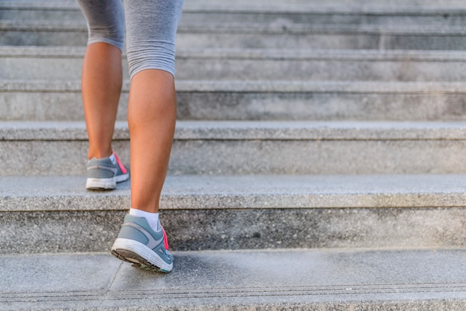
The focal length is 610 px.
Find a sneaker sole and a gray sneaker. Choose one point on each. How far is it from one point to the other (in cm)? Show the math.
Sneaker sole: pixel (139, 256), depth ≈ 137.7 cm
Gray sneaker: pixel (143, 245), depth ≈ 138.3 cm
Difference across the image ≈ 2.4 cm
Depth difference = 138.3 - 137.7 = 0.6 cm
Straight-line distance = √(difference across the image² + depth difference²) = √(2.4² + 0.6²) = 2.5 cm
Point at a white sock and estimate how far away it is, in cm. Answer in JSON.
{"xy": [147, 216], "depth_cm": 141.4}
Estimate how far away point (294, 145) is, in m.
1.85
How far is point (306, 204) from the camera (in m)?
1.61
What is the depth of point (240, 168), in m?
1.85
